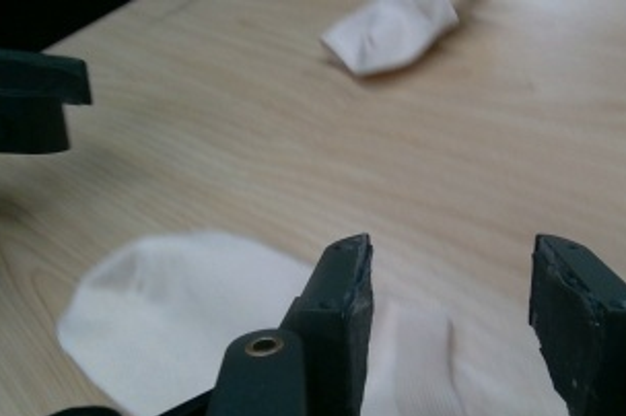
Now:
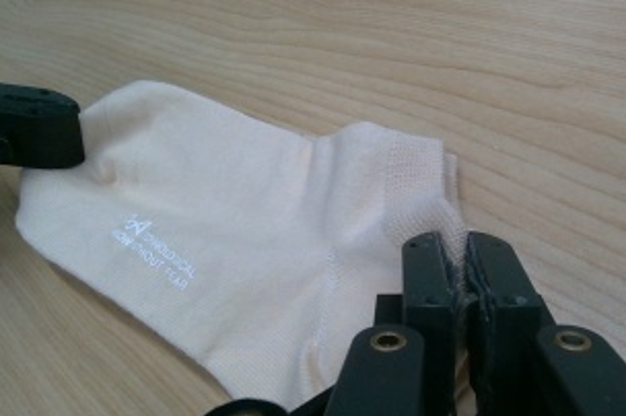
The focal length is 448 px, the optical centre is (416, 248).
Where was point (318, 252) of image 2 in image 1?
hidden
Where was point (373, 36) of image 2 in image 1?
[372, 169]
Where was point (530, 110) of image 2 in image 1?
[510, 261]
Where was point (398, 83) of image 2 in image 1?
[394, 220]
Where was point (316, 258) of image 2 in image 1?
hidden
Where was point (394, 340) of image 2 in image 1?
on the gripper
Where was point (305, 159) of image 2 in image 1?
hidden
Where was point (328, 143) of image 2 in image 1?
hidden
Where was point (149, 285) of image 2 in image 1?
out of view
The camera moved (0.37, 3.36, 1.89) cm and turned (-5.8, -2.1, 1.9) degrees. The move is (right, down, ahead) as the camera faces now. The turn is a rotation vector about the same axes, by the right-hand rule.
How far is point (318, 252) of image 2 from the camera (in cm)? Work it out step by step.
In image 1: hidden, so can't triangulate
Estimated depth ≈ 12.3 cm
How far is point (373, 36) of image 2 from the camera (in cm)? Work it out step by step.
In image 1: (372, 169)
Lens distortion: small
Corrected for the turn = (372, 169) rotated by (5.8, 2.1, -1.9) degrees = (384, 123)
Disparity in y = 123 - 36 = 87 px
Pixels from centre = 123 - 248 = -125 px
Depth = (focal length · move down - pixels from centre · move ahead) / disparity = (448 · 3.36 - (-125) · 1.89) / 87 = (1505.28 - (-236.25)) / 87 = 1741.53 / 87 = 20.0 cm
